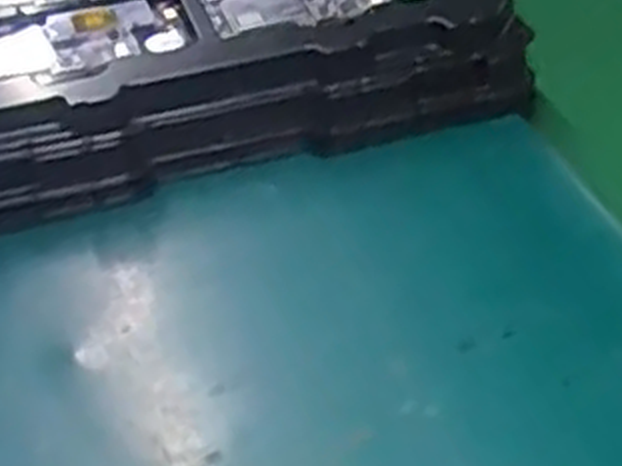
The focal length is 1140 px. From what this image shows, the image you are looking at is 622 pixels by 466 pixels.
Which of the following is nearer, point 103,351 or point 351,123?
point 103,351

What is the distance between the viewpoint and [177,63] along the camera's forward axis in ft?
1.861

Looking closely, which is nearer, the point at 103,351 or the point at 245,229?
the point at 103,351

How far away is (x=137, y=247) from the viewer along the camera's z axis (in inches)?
21.00

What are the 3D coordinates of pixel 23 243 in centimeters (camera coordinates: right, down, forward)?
(-13.8, 0.5, 53.8)

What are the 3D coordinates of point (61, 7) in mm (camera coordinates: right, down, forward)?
(-140, -127, 624)

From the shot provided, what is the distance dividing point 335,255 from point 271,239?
0.036 m

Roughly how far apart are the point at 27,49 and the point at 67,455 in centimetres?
24.6

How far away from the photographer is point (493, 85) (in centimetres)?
57.9

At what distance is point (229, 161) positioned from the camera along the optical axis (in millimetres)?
564

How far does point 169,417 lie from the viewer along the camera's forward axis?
1.482ft

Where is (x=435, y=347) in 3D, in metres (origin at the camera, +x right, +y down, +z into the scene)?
(0.049, 0.045, 0.461)

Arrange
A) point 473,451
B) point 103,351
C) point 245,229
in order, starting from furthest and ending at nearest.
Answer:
point 245,229, point 103,351, point 473,451

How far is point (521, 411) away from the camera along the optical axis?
1.446 feet

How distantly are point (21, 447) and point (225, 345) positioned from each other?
0.309ft

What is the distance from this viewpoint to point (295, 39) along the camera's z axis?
58.7 centimetres

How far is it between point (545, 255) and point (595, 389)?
0.239 feet

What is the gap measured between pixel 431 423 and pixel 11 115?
9.60 inches

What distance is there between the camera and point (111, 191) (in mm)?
552

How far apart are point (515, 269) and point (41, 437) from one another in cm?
21.0

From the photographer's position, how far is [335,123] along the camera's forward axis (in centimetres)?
57.5

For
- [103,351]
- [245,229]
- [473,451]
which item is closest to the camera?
[473,451]

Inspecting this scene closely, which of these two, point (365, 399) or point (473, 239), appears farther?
point (473, 239)
